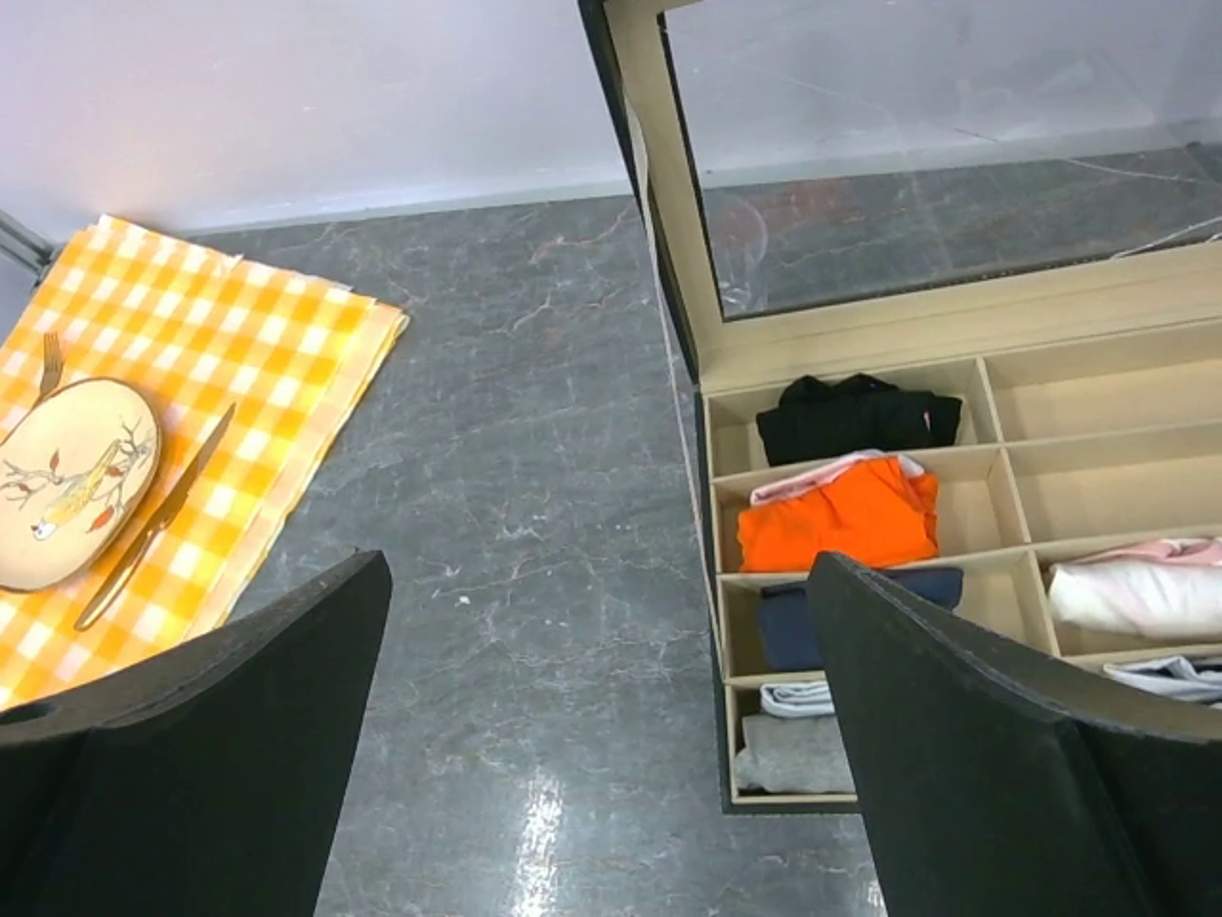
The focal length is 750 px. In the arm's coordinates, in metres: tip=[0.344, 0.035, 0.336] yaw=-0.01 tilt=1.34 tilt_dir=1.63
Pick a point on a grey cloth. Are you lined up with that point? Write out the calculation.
Grey cloth: at (791, 755)
Going straight down, the gripper lands at: (750, 730)
Gap right in the picture ≈ 0.020 m
Gap up in the picture ≈ -0.013 m
Picture right, in the arm's axes = (cos(yaw), sin(yaw)) = (cos(-0.01), sin(-0.01)) = (1.000, -0.010)
Picture up, in the arm's axes = (-sin(yaw), cos(yaw)) = (0.010, 1.000)
Move = gap right × picture right + gap up × picture up = 0.020 × (1.000, -0.010) + (-0.013) × (0.010, 1.000) = (0.020, -0.013) m
Goal = tip + move = (0.344, 0.035) + (0.020, -0.013) = (0.364, 0.022) m
Distance to move = √(0.020² + (-0.013)²) = 0.024 m
Lined up (within 0.02 m)? 0.024 ≥ 0.02, so no
